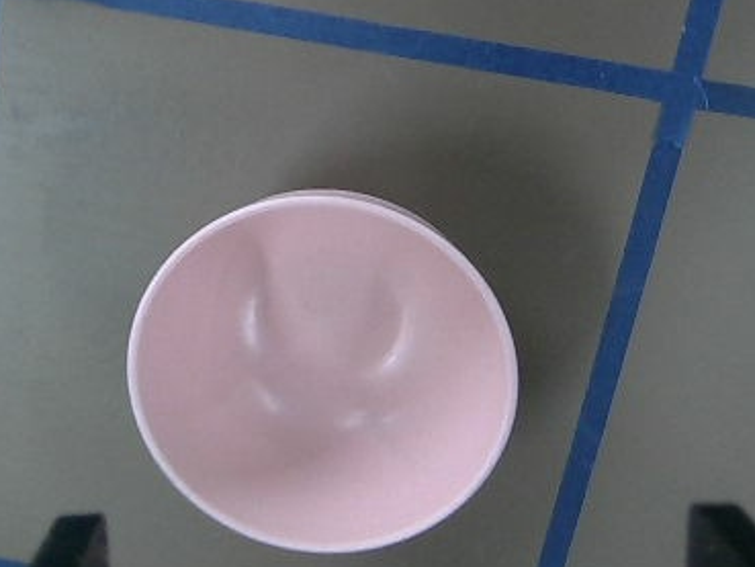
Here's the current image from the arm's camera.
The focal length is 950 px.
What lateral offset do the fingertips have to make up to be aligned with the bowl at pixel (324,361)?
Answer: left 0.5 in
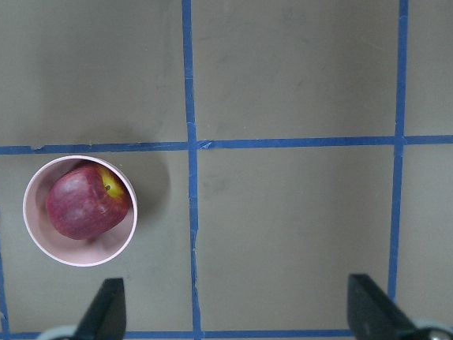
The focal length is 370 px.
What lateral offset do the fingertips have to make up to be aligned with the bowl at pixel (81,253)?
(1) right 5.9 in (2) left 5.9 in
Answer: 2
